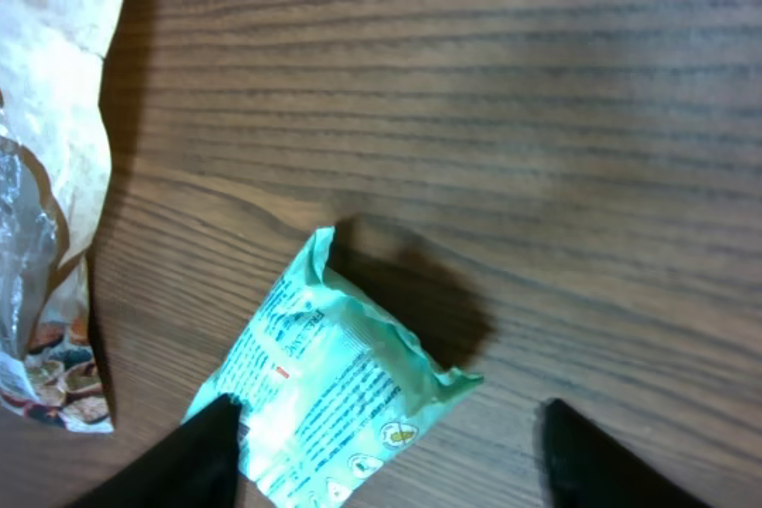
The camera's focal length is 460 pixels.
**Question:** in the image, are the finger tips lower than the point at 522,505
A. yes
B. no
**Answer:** B. no

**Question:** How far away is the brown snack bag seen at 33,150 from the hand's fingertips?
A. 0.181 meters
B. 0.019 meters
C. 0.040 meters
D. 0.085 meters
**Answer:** A. 0.181 meters

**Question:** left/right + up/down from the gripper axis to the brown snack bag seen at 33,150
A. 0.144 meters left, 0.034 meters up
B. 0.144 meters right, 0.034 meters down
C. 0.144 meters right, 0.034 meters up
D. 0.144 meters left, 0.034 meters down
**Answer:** A. 0.144 meters left, 0.034 meters up

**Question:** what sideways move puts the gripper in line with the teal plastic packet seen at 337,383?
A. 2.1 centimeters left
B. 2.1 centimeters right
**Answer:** A. 2.1 centimeters left

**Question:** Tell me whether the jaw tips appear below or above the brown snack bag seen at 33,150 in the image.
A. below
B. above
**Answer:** A. below

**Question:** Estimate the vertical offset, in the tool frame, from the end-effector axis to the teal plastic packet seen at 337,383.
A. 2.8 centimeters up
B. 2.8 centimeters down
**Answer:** B. 2.8 centimeters down

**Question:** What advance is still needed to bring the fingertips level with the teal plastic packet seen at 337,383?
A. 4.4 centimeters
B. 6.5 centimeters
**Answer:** A. 4.4 centimeters

